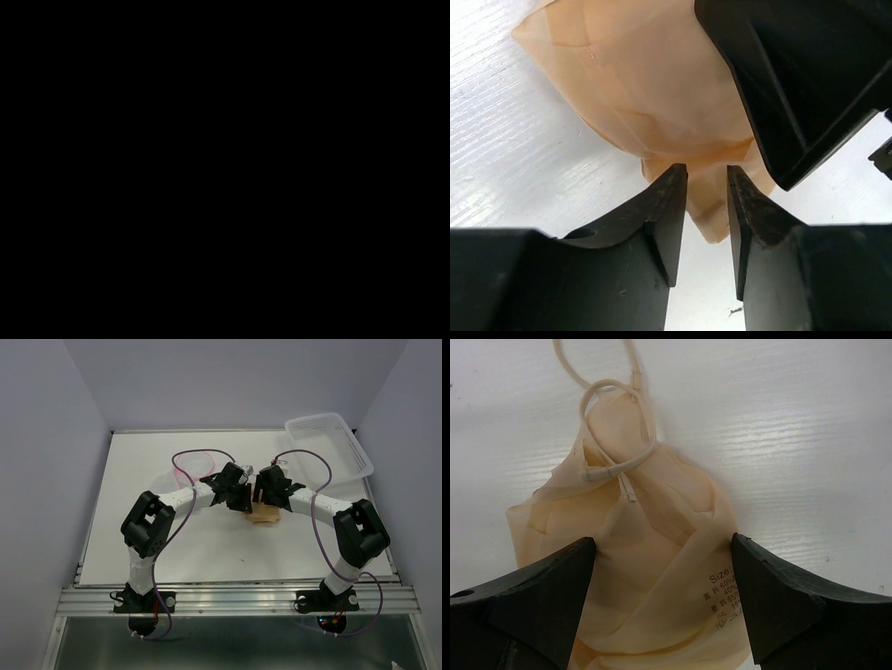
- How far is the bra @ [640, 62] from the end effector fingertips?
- The bra @ [640, 62] sits 5.4cm from the gripper's fingertips.
